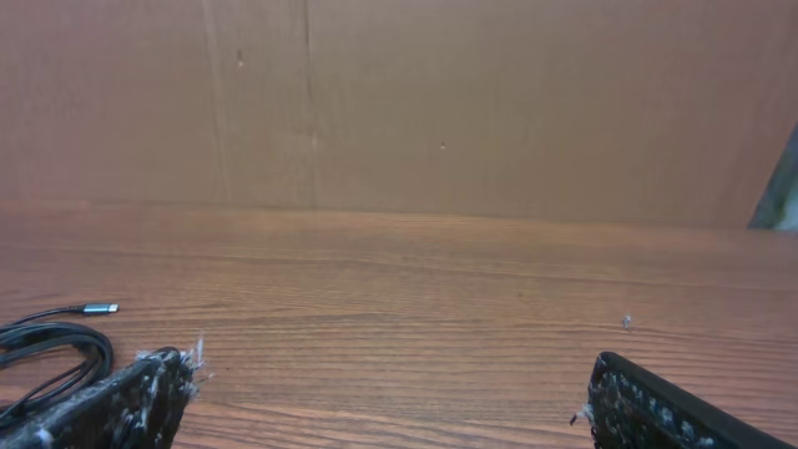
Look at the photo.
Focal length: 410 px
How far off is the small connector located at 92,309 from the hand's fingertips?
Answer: around 43.7 cm
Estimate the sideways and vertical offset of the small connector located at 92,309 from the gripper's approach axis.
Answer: left: 30.7 cm / down: 17.6 cm
